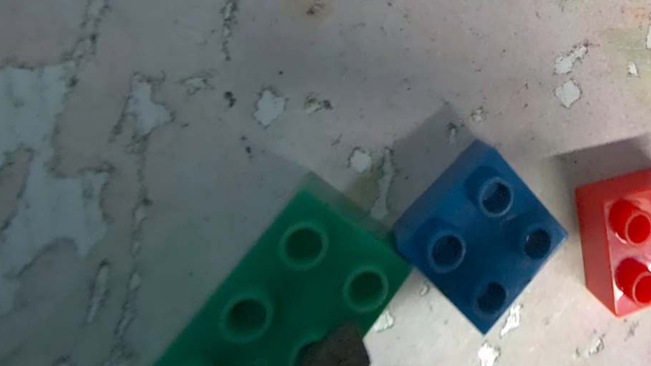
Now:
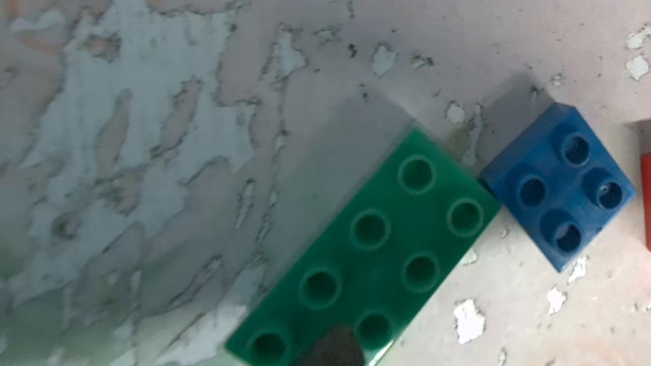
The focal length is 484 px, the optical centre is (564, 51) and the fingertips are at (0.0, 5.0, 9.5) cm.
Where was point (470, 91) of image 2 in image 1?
[377, 134]
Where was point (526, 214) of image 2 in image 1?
[441, 275]
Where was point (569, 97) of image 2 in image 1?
[492, 132]
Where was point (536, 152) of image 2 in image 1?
[449, 203]
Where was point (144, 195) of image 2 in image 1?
out of view
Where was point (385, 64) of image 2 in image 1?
[272, 111]
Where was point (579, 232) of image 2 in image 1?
[503, 288]
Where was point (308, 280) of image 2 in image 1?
out of view
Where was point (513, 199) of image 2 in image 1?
[424, 260]
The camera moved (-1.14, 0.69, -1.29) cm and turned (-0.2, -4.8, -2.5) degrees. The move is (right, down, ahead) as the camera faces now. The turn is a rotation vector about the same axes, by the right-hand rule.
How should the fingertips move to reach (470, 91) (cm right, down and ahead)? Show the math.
Same point in image 1: (377, 134)
Lens distortion: small
Without the rotation = (377, 134) rotated by (0.2, 4.8, 2.5) degrees = (419, 123)
Parallax in x = 419 - 470 = -51 px
Pixels from centre = 419 - 564 = -145 px
Depth = (focal length · move right - pixels from centre · move ahead) / parallax = (484 · (-1.14) - (-145) · (-1.29)) / (-51) = (-551.76 - 187.05) / (-51) = -738.81 / (-51) = 14.5 cm
Right of the camera = (x - centre x) · depth / focal length = (470 - 564) · 14.5 / 484 = -2.8 cm
Down from the camera = (y - centre y) · depth / focal length = (91 - 51) · 14.5 / 484 = 1.2 cm
From the fingertips = (right, down, depth) - fingertips = (-2.8, 1.2, 14.5) - (0.0, 5.0, 9.5) = (-2.8, -3.8, 5.0) cm
Between the fingers? no
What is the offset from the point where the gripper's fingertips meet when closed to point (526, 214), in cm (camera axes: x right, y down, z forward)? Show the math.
Same point in image 1: (441, 275)
Lens distortion: small
Without the rotation = (441, 275) rotated by (0.2, 4.8, 2.5) degrees = (474, 264)
Parallax in x = 474 - 526 = -52 px
Pixels from centre = 474 - 564 = -90 px
Depth = (focal length · move right - pixels from centre · move ahead) / parallax = (484 · (-1.14) - (-90) · (-1.29)) / (-52) = (-551.76 - 116.1) / (-52) = -667.86 / (-52) = 12.8 cm
Right of the camera ≈ -1.0 cm
Down from the camera ≈ 4.0 cm
From the fingertips = (right, down, depth) - fingertips = (-1.0, 4.0, 12.8) - (0.0, 5.0, 9.5) = (-1.0, -1.0, 3.3) cm
Between the fingers? no
